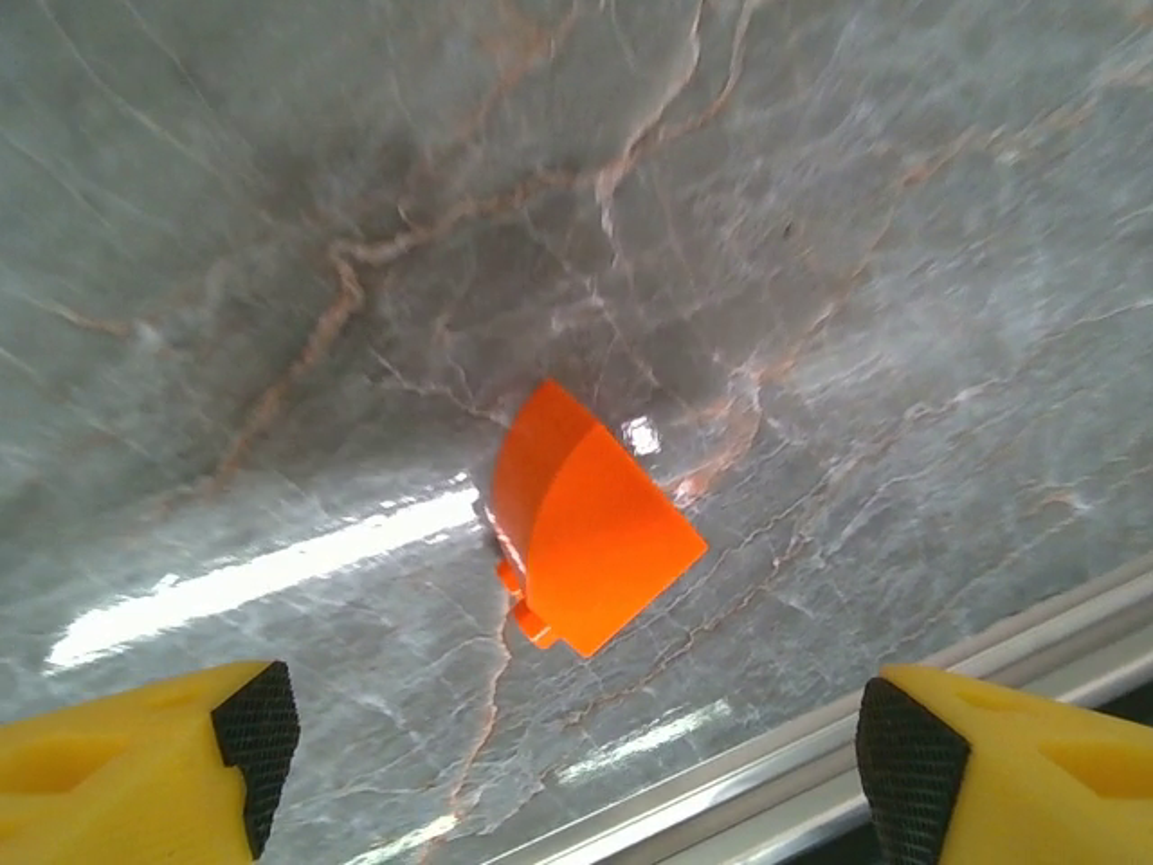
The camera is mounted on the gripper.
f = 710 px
the orange brick breadth (cm)	4
